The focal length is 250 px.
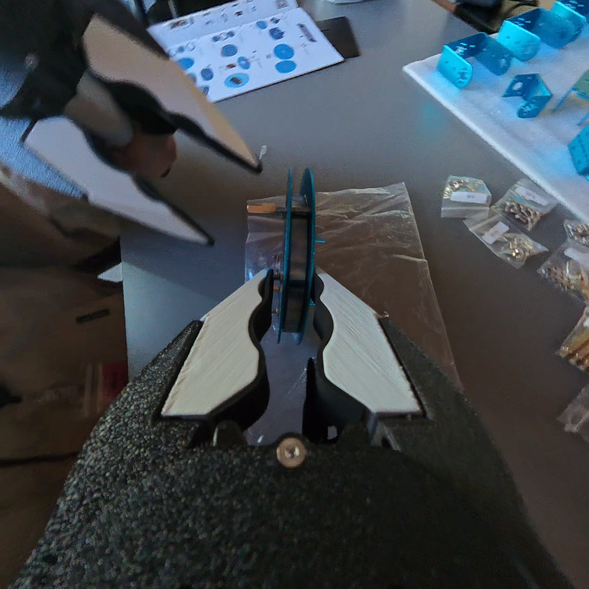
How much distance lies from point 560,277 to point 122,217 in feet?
1.478

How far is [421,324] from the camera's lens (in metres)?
0.212

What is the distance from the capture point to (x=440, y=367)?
0.646 feet

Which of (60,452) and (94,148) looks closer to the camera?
(94,148)

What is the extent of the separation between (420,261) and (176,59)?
0.534m

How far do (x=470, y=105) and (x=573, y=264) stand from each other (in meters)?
0.234

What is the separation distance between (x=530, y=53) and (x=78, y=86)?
1.664 feet

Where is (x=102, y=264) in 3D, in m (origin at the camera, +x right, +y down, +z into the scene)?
(-0.217, -0.034, 0.280)

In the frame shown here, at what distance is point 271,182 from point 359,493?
1.002 feet

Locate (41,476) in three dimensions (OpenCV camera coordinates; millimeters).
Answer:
(-190, 137, 186)

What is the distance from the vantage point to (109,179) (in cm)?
12.9

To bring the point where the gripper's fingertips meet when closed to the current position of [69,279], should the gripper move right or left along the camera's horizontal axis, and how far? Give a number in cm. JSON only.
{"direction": "left", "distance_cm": 21.9}

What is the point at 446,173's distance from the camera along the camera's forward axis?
27.6 centimetres

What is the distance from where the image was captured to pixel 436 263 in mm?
234

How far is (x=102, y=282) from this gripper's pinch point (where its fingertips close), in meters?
0.235

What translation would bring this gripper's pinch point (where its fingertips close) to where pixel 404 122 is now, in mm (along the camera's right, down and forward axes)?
(142, -204, 163)

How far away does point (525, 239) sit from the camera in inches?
9.16

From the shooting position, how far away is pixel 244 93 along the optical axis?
0.376 m

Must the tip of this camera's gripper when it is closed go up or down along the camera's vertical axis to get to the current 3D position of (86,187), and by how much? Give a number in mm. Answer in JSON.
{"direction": "up", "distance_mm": 41}

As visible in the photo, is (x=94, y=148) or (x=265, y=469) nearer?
(x=265, y=469)

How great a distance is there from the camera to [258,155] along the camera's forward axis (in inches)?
12.44

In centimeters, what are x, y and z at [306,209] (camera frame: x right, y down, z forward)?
(0.6, -4.4, 12.9)

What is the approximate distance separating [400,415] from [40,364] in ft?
0.965

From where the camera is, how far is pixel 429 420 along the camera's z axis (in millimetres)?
61

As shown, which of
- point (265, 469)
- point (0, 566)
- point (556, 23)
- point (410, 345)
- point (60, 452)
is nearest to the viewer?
point (265, 469)

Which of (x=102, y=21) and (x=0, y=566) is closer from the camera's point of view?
(x=102, y=21)

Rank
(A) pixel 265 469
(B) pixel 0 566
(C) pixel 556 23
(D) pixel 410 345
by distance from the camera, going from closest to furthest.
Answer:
(A) pixel 265 469
(D) pixel 410 345
(B) pixel 0 566
(C) pixel 556 23
